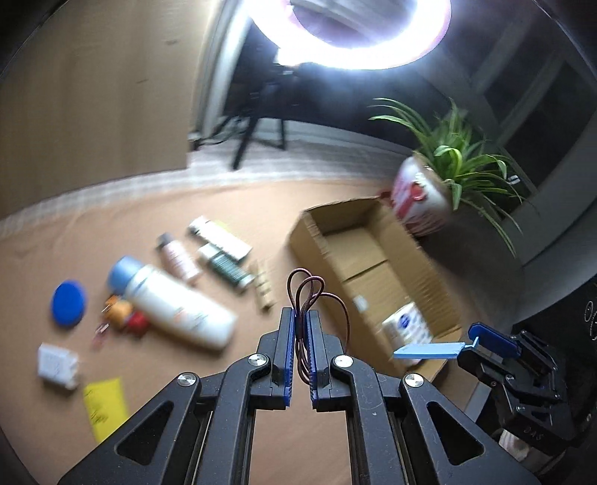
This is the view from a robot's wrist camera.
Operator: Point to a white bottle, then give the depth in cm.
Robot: (178, 310), 19.0 centimeters
